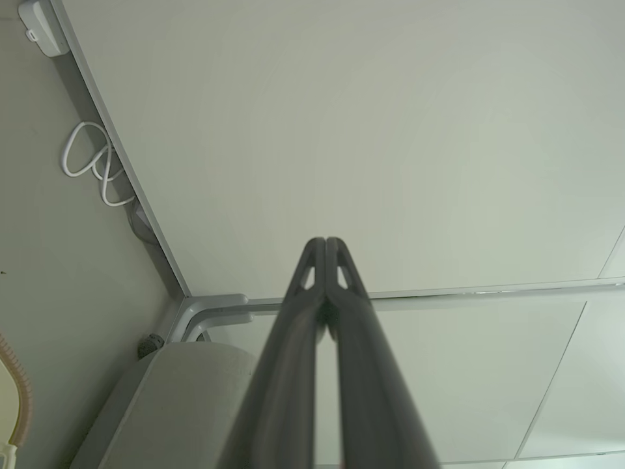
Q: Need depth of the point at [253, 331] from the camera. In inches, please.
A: 38.2 in
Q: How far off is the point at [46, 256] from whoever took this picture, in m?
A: 0.576 m
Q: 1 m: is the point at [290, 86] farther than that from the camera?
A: no
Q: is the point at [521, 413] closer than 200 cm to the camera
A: yes
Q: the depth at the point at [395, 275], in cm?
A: 81.7 cm
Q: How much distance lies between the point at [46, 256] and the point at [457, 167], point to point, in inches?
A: 31.5 in
